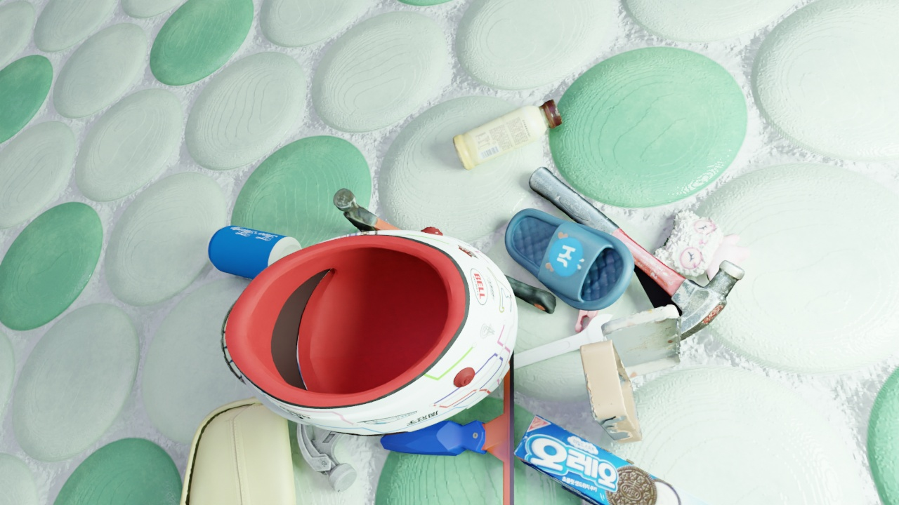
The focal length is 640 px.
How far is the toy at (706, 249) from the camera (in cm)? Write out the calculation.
Opposite edges: (676, 213), (745, 259)
Real span across the line of sight ≈ 10.4 cm
Span in the image = sqrt((745 - 676)^2 + (259 - 213)^2) = 83 px
Distance = focal length * real span / span in the image = 640 * 10.4 / 83 = 80.2 cm
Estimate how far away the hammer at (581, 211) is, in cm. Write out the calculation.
Opposite edges: (538, 167), (701, 329)
Real span across the line of sight ≈ 29.9 cm
Span in the image = sqrt((701 - 538)^2 + (329 - 167)^2) = 230 px
Distance = focal length * real span / span in the image = 640 * 29.9 / 230 = 83.2 cm
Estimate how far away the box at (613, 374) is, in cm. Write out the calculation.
Opposite edges: (630, 315), (630, 442)
Real span across the line of sight ≈ 13.4 cm
Span in the image = 442 - 315 = 127 px
Distance = focal length * real span / span in the image = 640 * 13.4 / 127 = 67.5 cm
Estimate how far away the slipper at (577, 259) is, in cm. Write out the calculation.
Opposite edges: (506, 228), (626, 289)
Real span across the line of sight ≈ 17.4 cm
Span in the image = sqrt((626 - 506)^2 + (289 - 228)^2) = 135 px
Distance = focal length * real span / span in the image = 640 * 17.4 / 135 = 82.5 cm
